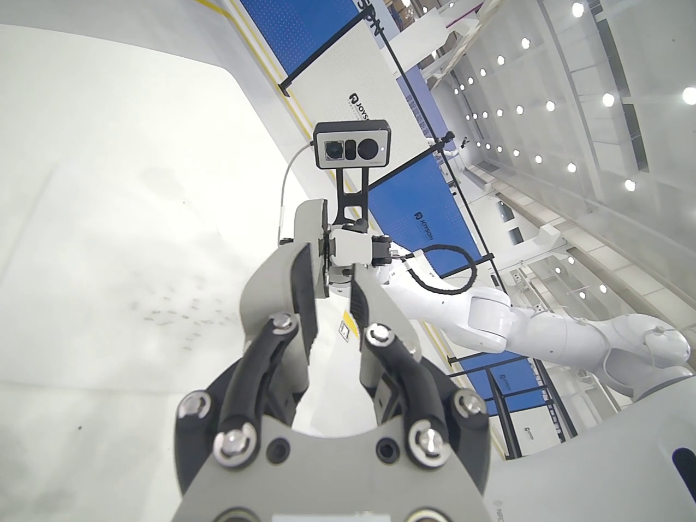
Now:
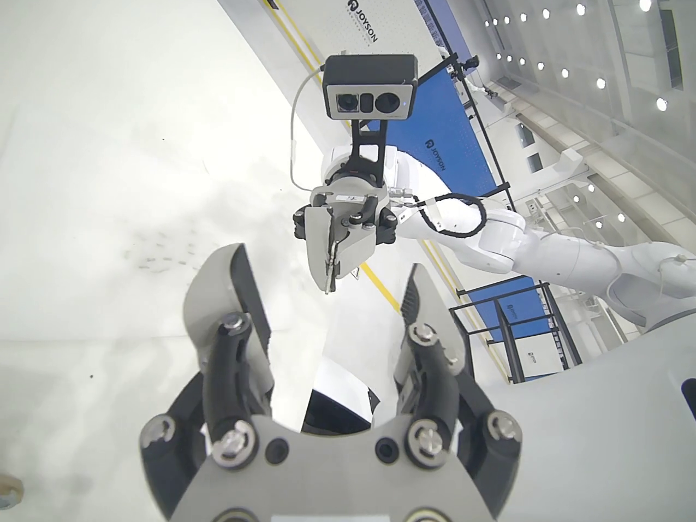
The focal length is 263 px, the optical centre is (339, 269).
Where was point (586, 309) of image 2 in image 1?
[579, 380]
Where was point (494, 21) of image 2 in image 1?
[474, 115]
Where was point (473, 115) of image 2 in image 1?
[456, 192]
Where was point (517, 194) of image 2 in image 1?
[501, 264]
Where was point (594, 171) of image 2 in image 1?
[572, 244]
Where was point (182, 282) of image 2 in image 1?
[182, 335]
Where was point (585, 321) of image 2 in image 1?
[579, 394]
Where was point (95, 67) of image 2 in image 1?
[133, 137]
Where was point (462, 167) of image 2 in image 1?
[449, 238]
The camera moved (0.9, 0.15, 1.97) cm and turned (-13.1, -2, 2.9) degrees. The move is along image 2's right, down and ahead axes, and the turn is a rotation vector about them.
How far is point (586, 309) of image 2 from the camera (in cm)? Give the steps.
Match in image 1: (579, 380)
Lens distortion: too large to triangulate
Estimated depth: about 442.1 cm
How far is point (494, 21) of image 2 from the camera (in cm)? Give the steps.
Match in image 1: (474, 115)
Lens distortion: too large to triangulate
Estimated depth: about 561.1 cm
